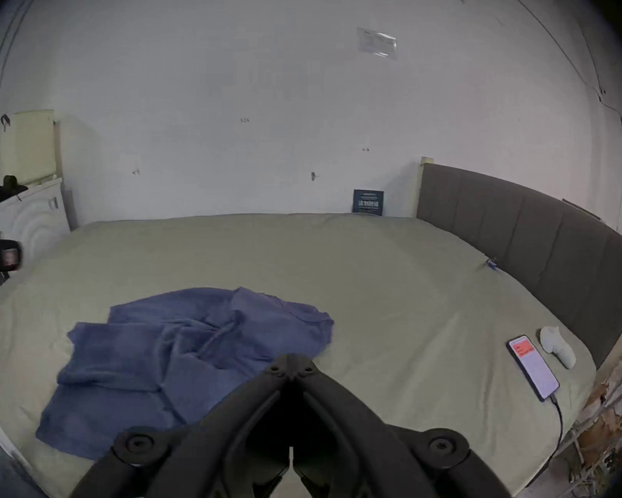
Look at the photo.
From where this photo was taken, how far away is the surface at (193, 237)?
Roughly 72.9 centimetres from the viewpoint.

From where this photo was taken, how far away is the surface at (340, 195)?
Roughly 112.5 centimetres from the viewpoint.

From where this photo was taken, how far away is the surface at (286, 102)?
Roughly 89.7 centimetres from the viewpoint.

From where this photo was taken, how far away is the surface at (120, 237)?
Roughly 71.8 centimetres from the viewpoint.

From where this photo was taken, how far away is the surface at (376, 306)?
Roughly 43.1 centimetres from the viewpoint.

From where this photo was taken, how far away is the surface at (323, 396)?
Roughly 6.8 centimetres from the viewpoint.

